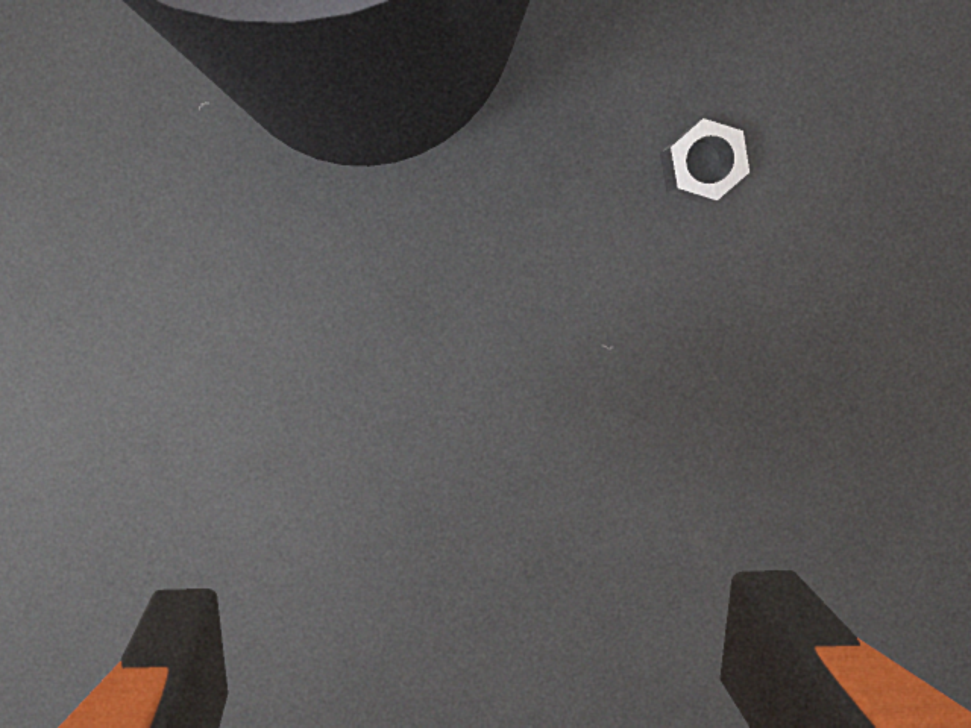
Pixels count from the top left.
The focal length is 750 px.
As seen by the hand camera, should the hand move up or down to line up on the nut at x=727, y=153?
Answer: up
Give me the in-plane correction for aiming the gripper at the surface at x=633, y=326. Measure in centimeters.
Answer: right: 5.0 centimeters, then up: 1.6 centimeters
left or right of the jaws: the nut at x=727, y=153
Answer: right
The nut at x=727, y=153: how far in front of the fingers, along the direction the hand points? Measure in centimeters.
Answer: approximately 9.7 centimeters
